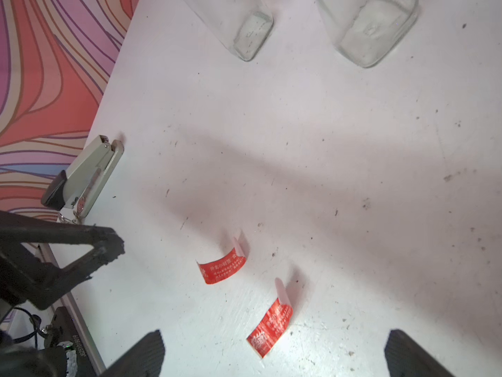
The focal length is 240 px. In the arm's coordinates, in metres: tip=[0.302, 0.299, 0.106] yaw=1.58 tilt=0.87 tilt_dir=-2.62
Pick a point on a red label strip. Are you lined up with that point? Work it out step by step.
Red label strip: pixel (216, 270)
Where the gripper would land if lowered straight down: (341, 315)
Error right in the image ≈ -0.117 m
Error up in the image ≈ 0.030 m
Image right, in the arm's axes = (cos(yaw), sin(yaw)) = (cos(1.58), sin(1.58)) = (-0.009, 1.000)
Image up, in the arm's axes = (-sin(yaw), cos(yaw)) = (-1.000, -0.009)
Move = error right × image right + error up × image up = -0.117 × (-0.009, 1.000) + 0.030 × (-1.000, -0.009) = (-0.029, -0.117) m
Target = tip + move = (0.302, 0.299) + (-0.029, -0.117) = (0.273, 0.182) m
Length of the move = √((-0.029)² + (-0.117)²) = 0.121 m
Lined up (within 0.02 m)? 0.121 ≥ 0.02, so no
